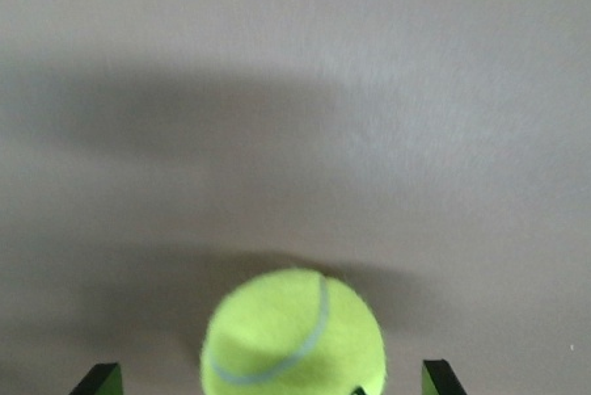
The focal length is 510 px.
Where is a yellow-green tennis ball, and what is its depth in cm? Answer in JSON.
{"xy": [294, 352], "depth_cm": 16.5}
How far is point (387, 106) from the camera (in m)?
0.214
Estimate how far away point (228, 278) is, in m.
0.220
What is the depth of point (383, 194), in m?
0.219
